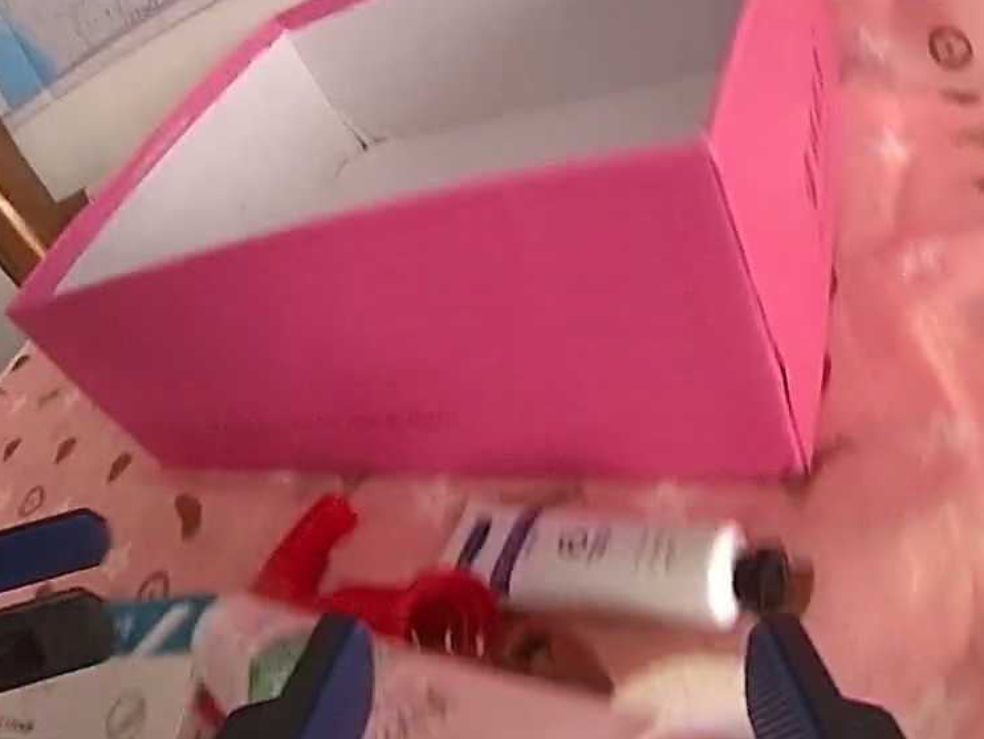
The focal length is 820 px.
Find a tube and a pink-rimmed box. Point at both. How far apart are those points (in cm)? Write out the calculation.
Tube: at (547, 560), depth: about 21.2 cm
Pink-rimmed box: at (503, 207), depth: about 16.4 cm
Difference across the image: about 8.0 cm
Depth difference = 21.2 - 16.4 = 4.8 cm
Straight-line distance = sqrt(difference across the image^2 + depth difference^2) = sqrt(8.0^2 + 4.8^2) = 9.3 cm
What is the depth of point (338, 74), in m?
0.432
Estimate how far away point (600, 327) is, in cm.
18.7
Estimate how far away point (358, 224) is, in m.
0.181
